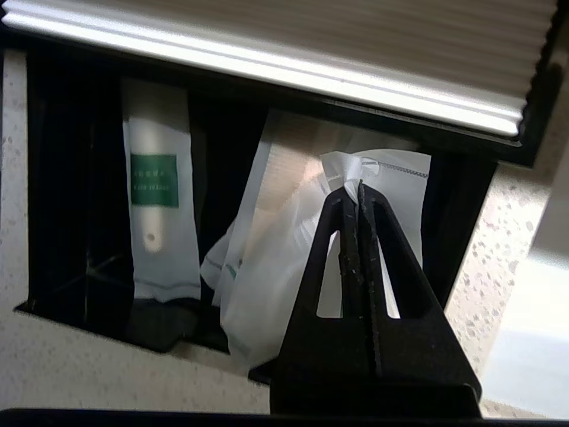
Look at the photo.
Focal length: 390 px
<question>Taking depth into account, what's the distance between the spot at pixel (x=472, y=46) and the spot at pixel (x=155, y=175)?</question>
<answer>15.6 cm.</answer>
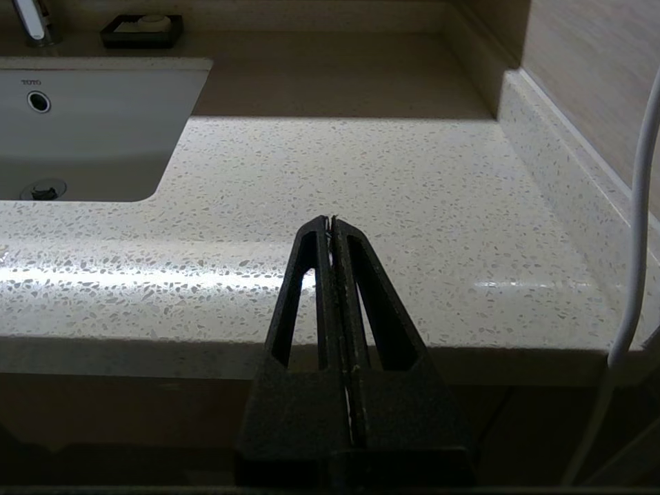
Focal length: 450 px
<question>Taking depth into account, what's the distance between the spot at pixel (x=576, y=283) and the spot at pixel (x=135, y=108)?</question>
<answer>51.3 cm.</answer>
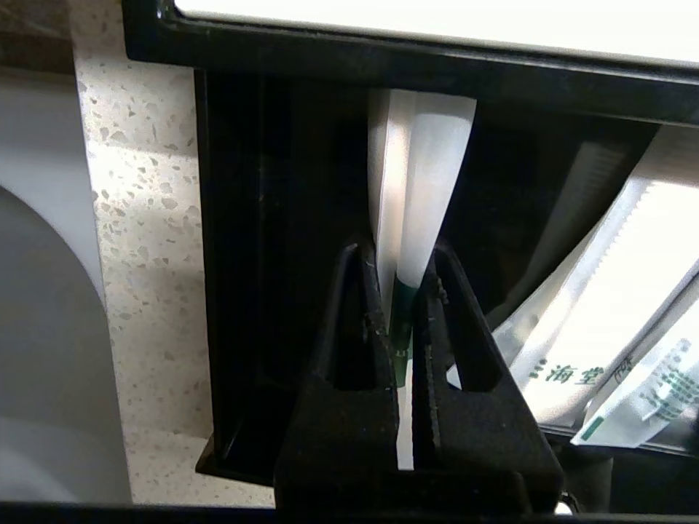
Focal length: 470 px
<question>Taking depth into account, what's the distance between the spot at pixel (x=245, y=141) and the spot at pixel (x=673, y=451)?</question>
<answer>18.7 cm.</answer>
